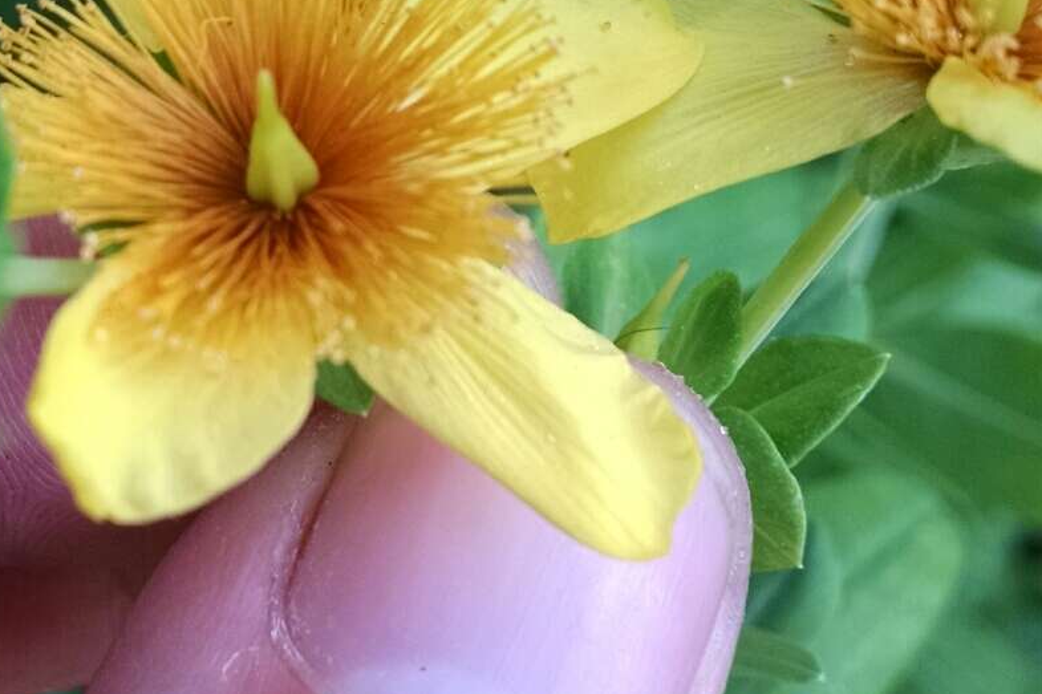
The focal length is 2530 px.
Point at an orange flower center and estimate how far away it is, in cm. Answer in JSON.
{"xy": [300, 56], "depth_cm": 9.4}
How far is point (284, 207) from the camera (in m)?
0.092
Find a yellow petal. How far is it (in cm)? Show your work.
Location: (730, 113)
Endpoints: (544, 207), (917, 69)
Apparent size = sqrt((917 - 544)^2 + (207 - 69)^2) = 398 px
Real size: about 1.5 cm
Depth = focal length * real size / apparent size = 2530 * 1.5 / 398 = 9.5 cm
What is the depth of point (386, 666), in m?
0.098
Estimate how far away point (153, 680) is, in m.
0.100
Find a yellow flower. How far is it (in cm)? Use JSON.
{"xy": [321, 167], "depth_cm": 9.5}
